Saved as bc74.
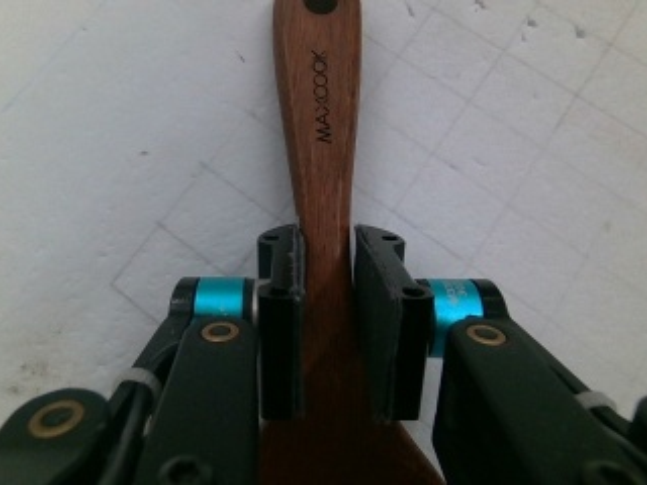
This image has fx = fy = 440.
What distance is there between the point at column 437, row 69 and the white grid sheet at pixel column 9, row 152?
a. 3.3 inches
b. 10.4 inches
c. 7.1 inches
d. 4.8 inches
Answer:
d
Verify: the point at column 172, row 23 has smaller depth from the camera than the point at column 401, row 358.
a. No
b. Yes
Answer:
a
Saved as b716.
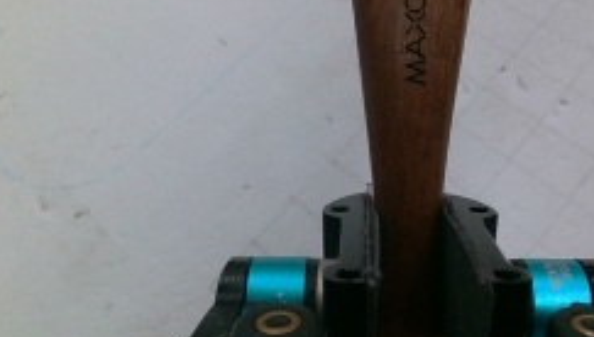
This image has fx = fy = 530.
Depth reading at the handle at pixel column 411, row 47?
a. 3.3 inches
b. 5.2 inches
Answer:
a
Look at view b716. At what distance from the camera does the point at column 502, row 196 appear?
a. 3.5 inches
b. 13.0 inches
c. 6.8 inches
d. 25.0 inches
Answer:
c
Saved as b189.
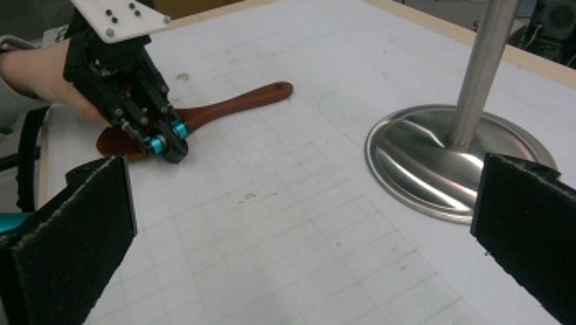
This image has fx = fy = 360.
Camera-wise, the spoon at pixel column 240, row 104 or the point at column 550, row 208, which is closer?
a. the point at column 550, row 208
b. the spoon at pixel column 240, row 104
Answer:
a
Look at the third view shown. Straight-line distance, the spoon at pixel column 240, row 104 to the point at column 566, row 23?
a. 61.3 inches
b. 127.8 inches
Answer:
a
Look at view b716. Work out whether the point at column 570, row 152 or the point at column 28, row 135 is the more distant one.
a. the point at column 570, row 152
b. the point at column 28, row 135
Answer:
b
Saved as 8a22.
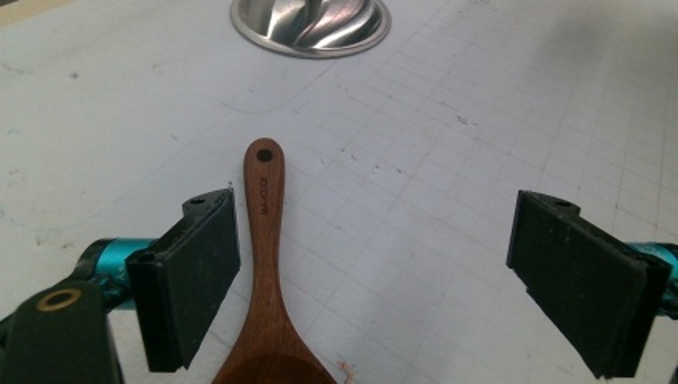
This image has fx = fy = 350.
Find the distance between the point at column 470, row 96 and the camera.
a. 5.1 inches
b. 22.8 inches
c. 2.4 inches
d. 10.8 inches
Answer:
d
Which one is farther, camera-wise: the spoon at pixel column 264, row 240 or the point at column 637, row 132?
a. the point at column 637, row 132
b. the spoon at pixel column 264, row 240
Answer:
a
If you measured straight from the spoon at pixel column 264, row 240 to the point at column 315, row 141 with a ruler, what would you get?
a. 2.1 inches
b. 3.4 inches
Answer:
b
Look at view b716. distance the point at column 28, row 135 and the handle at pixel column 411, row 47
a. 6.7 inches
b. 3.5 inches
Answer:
a
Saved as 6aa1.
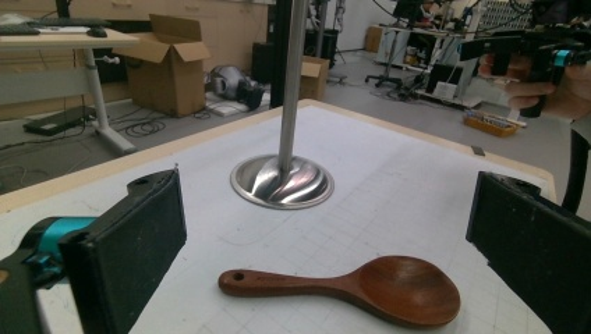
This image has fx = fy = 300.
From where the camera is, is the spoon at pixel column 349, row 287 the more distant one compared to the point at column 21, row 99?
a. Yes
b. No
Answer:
b
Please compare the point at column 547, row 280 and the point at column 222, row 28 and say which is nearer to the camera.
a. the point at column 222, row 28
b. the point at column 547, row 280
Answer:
b
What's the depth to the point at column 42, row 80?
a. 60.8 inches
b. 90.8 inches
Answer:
a
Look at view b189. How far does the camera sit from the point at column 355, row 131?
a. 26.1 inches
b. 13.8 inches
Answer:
b
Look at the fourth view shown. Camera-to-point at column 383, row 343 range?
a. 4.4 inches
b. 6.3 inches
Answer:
b
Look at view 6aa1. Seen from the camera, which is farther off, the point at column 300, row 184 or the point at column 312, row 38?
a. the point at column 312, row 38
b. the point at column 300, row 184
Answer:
a
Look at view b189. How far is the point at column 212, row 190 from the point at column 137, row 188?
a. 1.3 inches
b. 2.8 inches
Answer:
b
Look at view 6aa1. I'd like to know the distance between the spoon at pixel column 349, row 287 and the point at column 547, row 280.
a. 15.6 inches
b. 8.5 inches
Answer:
b
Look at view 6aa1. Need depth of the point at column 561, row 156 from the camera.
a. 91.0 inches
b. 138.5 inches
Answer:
a
